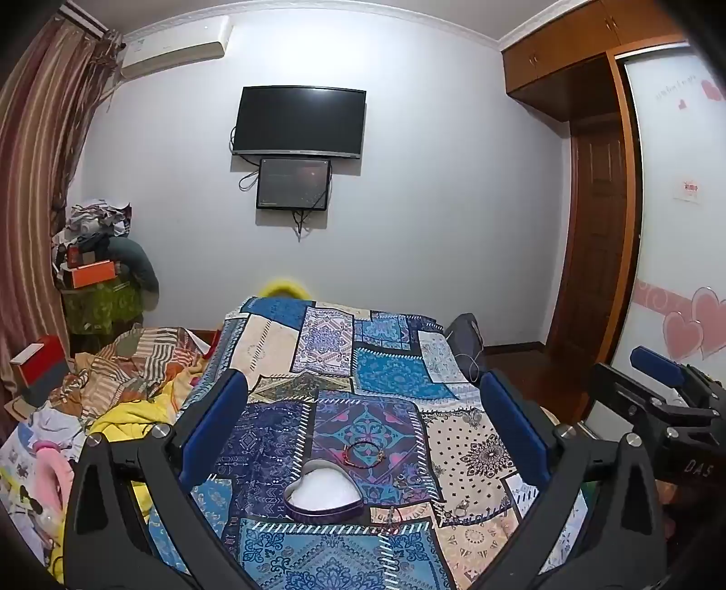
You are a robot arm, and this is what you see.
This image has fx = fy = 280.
range to the spot at (401, 205) = 1.61 meters
the spot at (347, 73) vs the spot at (575, 142) closest = the spot at (347, 73)
3D distance between the spot at (401, 205) and the spot at (460, 349) = 0.95 meters
the spot at (460, 349) depth = 1.63 meters
Euclidean the spot at (360, 100)–the spot at (347, 73) = 0.25 meters
